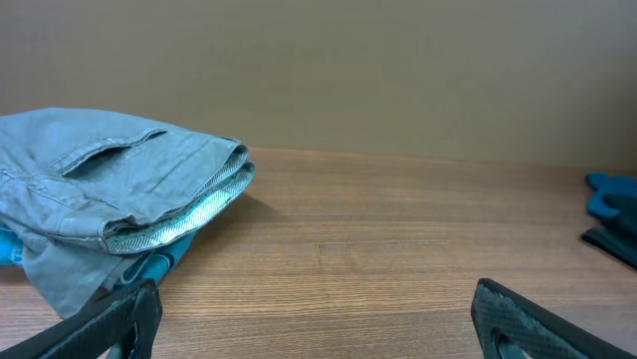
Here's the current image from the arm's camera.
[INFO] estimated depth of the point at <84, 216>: 24.8 cm
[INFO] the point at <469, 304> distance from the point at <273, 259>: 21.4 cm
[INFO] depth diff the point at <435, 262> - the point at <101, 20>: -8.6 cm
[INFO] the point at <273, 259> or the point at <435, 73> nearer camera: the point at <273, 259>
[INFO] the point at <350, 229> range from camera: 42.4 cm
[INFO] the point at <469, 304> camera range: 33.8 cm
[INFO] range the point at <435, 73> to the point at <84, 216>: 56.8 cm
